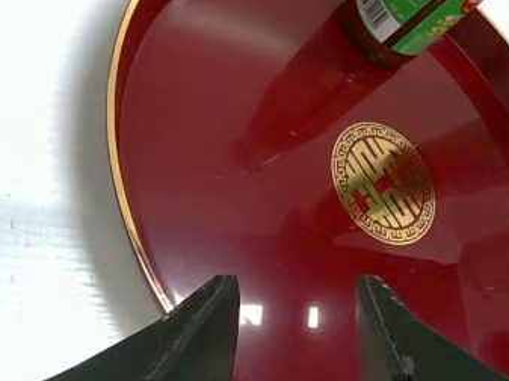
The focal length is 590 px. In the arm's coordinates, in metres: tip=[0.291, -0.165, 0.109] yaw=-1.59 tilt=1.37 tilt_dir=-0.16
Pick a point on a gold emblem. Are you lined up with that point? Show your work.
Gold emblem: pixel (379, 173)
Spot straight below the gripper: (160, 359)
Gap right in the picture ≈ 0.106 m
Gap up in the picture ≈ 0.111 m
Picture right, in the arm's axes = (cos(yaw), sin(yaw)) = (cos(-1.59), sin(-1.59)) = (-0.019, -1.000)
Picture up, in the arm's axes = (-sin(yaw), cos(yaw)) = (1.000, -0.019)
Move = gap right × picture right + gap up × picture up = 0.106 × (-0.019, -1.000) + 0.111 × (1.000, -0.019) = (0.109, -0.108) m
Target = tip + move = (0.291, -0.165) + (0.109, -0.108) = (0.400, -0.273) m
Distance to move = √(0.109² + (-0.108)²) = 0.153 m
Lined up (within 0.02 m)? 0.153 ≥ 0.02, so no
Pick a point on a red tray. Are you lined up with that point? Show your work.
Red tray: pixel (296, 168)
Spot straight below the gripper: (160, 359)
Gap right in the picture ≈ 0.055 m
Gap up in the picture ≈ 0.098 m
Picture right, in the arm's axes = (cos(yaw), sin(yaw)) = (cos(-1.59), sin(-1.59)) = (-0.019, -1.000)
Picture up, in the arm's axes = (-sin(yaw), cos(yaw)) = (1.000, -0.019)
Move = gap right × picture right + gap up × picture up = 0.055 × (-0.019, -1.000) + 0.098 × (1.000, -0.019) = (0.097, -0.057) m
Target = tip + move = (0.291, -0.165) + (0.097, -0.057) = (0.388, -0.222) m
Distance to move = √(0.097² + (-0.057)²) = 0.113 m
Lined up (within 0.02 m)? 0.113 ≥ 0.02, so no
